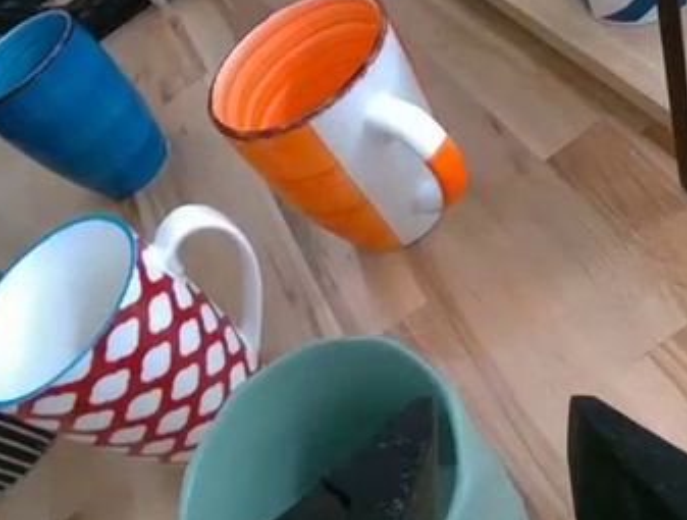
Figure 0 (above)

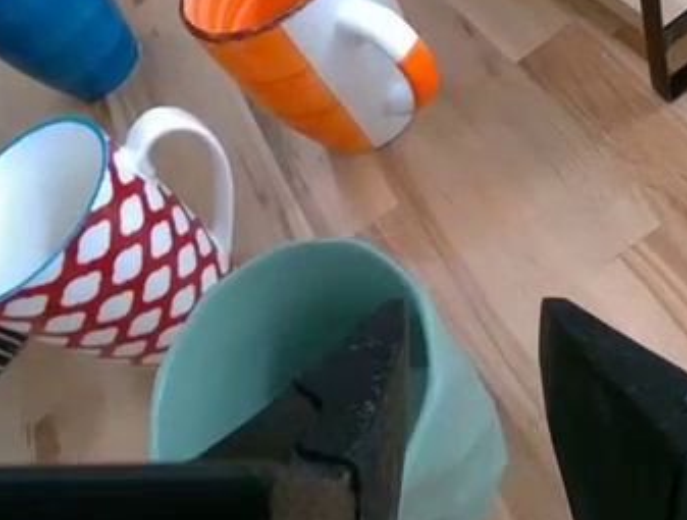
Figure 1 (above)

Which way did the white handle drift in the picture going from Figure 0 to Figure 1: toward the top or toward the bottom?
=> toward the top
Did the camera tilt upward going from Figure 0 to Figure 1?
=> no
